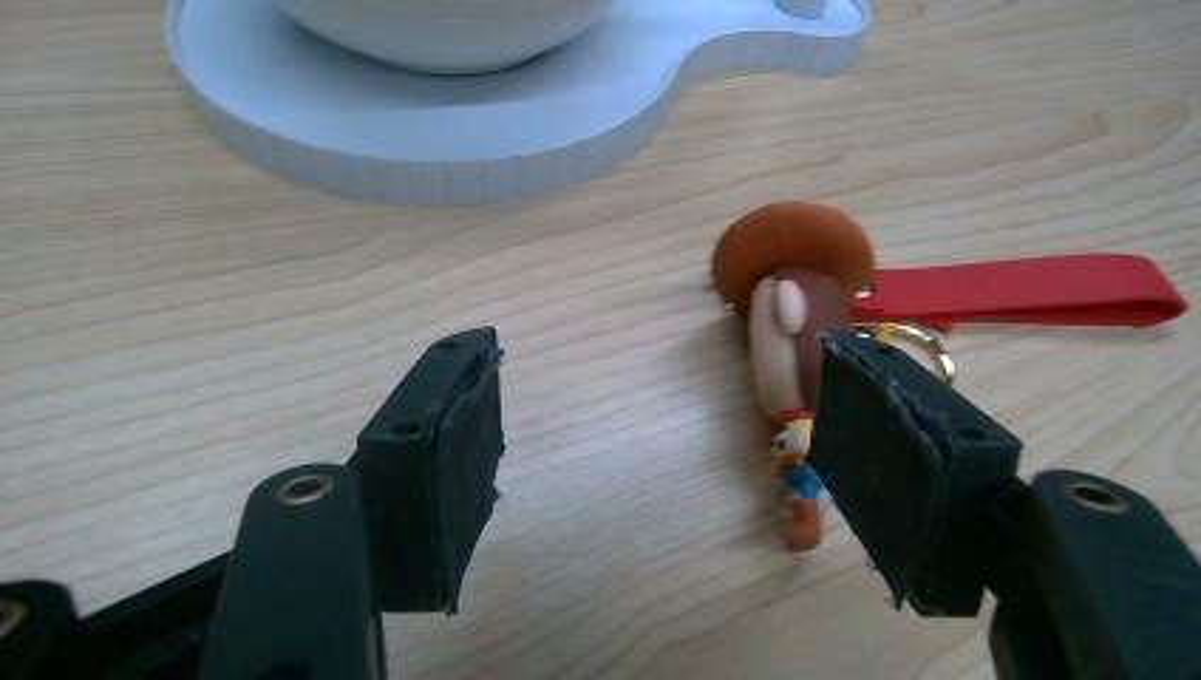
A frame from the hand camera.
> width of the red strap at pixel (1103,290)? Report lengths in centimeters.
1.7 centimeters
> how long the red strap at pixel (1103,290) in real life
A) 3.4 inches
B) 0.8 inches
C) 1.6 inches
A
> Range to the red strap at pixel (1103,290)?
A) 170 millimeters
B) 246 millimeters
A
